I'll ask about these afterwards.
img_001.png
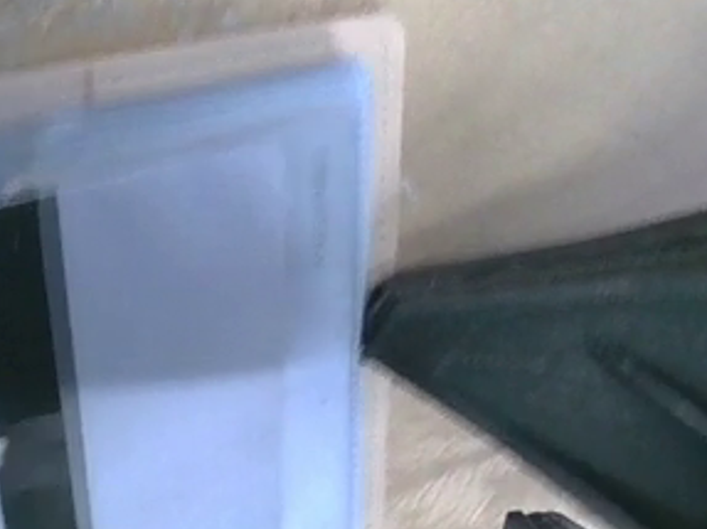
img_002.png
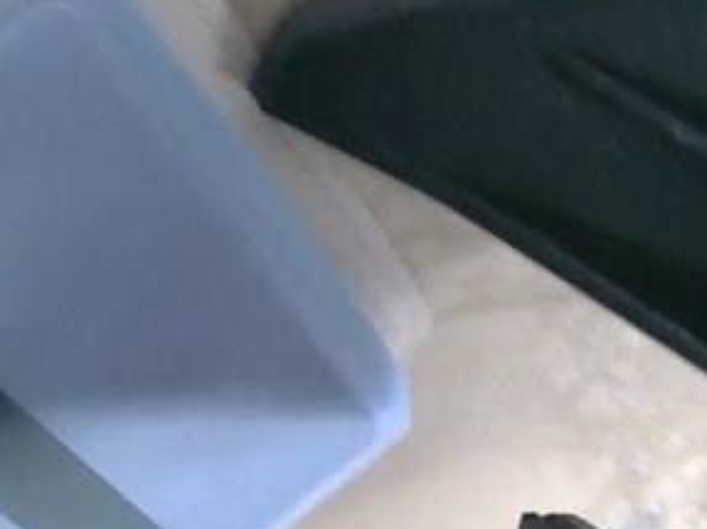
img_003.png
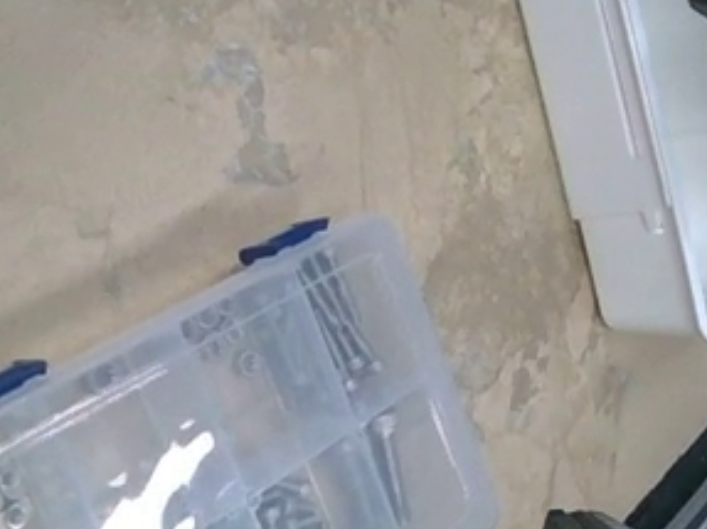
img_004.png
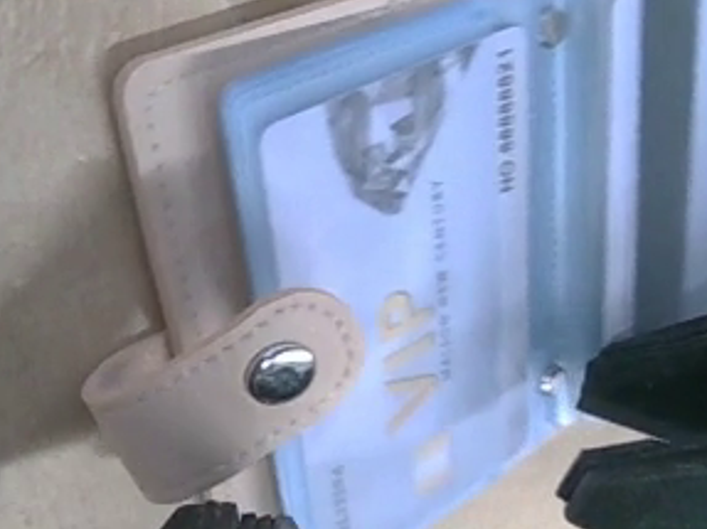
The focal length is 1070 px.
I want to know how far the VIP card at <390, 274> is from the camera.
6.7 inches
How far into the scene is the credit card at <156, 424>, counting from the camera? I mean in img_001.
6.1 inches
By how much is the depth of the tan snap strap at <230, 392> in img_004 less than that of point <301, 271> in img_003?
8.9 inches
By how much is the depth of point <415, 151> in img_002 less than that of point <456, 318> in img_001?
1.4 inches
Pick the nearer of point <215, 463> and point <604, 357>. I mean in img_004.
point <215, 463>
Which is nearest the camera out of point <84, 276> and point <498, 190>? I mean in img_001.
point <84, 276>
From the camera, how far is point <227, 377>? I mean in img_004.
5.5 inches
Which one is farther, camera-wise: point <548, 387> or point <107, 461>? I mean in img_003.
point <548, 387>
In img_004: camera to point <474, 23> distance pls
6.6 inches
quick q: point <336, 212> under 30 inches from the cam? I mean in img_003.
yes
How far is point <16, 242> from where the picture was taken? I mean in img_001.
5.2 inches
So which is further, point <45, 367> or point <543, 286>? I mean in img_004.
point <543, 286>
